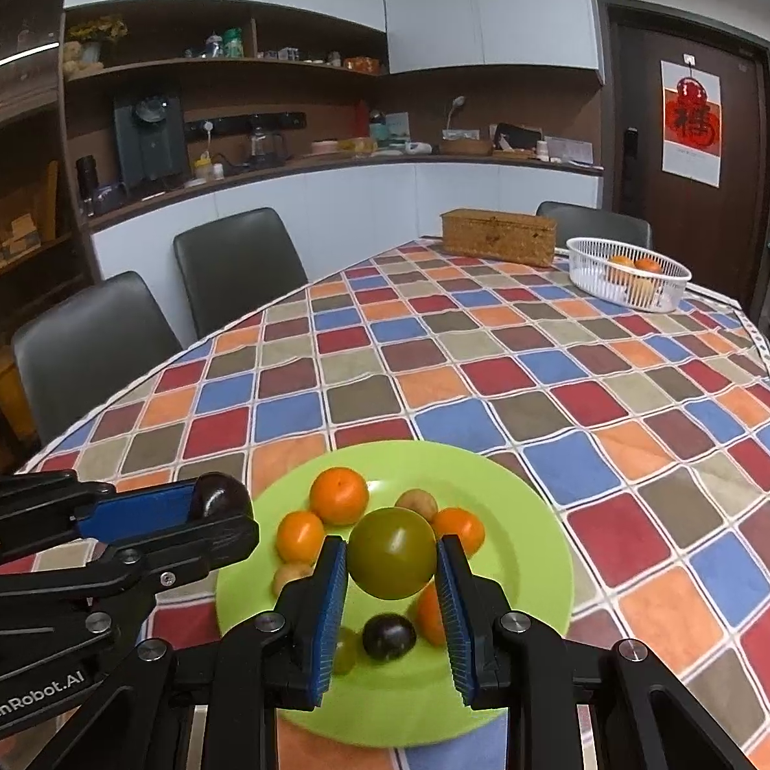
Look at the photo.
The width across the green fruit near (390, 555) works out to 3 centimetres.
Of the green fruit near (390, 555) and the green plate near (404, 701), the camera is farther from the green plate.
From the viewpoint of this photo, the wicker box near (476, 233) is 78 centimetres away.
As far as I can tell, the white basket near (628, 286) is 55 centimetres from the camera.
The actual distance between the green plate near (404, 701) and the green fruit near (390, 555) is close to 11 centimetres.
